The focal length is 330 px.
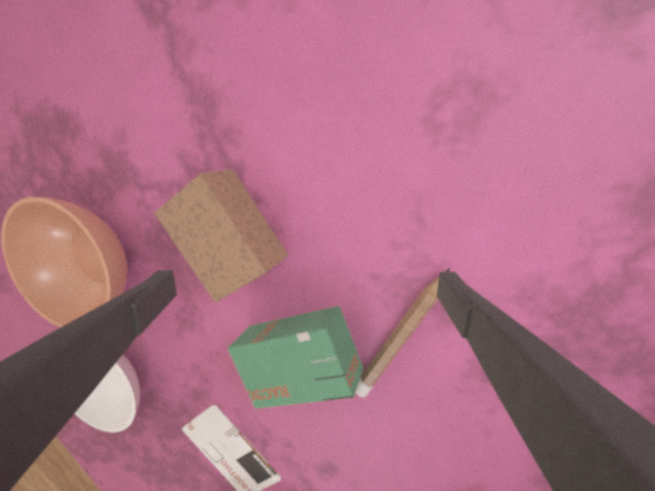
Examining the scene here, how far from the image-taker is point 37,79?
0.791ft

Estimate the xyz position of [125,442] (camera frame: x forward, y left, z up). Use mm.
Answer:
(335, 204, -198)

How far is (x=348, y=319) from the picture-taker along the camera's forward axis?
0.726 ft

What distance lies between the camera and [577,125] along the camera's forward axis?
0.513 ft

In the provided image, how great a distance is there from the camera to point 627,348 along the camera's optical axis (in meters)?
0.18

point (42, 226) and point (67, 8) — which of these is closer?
point (67, 8)

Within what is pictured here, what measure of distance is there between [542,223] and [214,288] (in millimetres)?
187

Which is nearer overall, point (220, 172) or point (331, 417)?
point (220, 172)

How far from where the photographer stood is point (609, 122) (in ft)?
0.50

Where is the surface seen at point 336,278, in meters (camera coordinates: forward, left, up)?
(0.215, -0.006, -0.022)

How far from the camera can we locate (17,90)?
249mm

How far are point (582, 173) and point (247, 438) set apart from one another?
301 millimetres

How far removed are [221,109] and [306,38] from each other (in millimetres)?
66

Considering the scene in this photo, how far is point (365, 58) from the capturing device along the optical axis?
17.5cm

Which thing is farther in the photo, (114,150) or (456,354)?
(114,150)

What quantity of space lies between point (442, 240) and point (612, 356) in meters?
0.11

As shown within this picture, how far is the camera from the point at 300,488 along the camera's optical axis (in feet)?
0.92
